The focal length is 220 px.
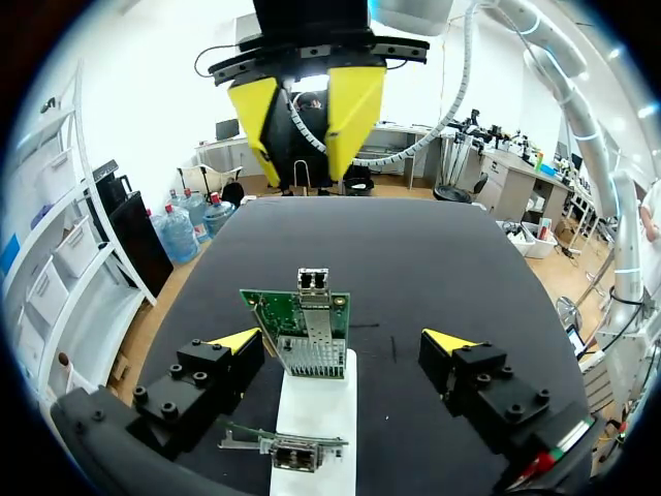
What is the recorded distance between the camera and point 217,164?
8.240 ft

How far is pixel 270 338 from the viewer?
0.474 ft

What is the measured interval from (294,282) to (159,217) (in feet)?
5.58

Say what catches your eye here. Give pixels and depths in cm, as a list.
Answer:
- holder [314,412]: 17.5 cm
- metal network port [306,332]: 13.9 cm

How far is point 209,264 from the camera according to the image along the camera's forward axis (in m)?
0.36

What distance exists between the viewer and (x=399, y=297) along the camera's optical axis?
30.4cm

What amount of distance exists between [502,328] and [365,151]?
95.79 inches

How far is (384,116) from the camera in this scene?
226.4 cm

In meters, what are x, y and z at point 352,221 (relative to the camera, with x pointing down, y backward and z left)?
(-0.066, -0.458, -0.025)

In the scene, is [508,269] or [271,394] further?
[508,269]

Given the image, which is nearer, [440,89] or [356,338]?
[356,338]

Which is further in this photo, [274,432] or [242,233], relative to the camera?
[242,233]

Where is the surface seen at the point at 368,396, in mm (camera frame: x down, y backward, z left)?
(154, -196, -29)

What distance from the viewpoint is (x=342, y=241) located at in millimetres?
407

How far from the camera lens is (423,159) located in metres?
2.54

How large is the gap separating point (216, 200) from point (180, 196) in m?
0.66

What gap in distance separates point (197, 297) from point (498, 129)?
2.25m

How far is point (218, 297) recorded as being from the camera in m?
0.30
